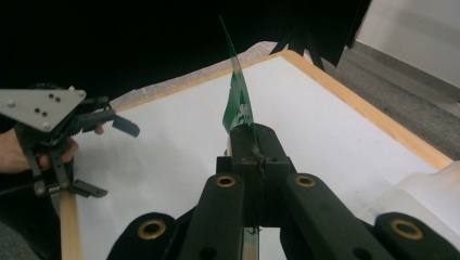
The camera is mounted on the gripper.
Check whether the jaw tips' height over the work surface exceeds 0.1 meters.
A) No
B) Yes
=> B)
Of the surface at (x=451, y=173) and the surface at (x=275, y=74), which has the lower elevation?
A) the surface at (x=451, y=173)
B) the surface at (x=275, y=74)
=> B)
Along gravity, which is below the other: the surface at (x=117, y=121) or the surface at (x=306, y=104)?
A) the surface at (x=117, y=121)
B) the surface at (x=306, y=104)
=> B)
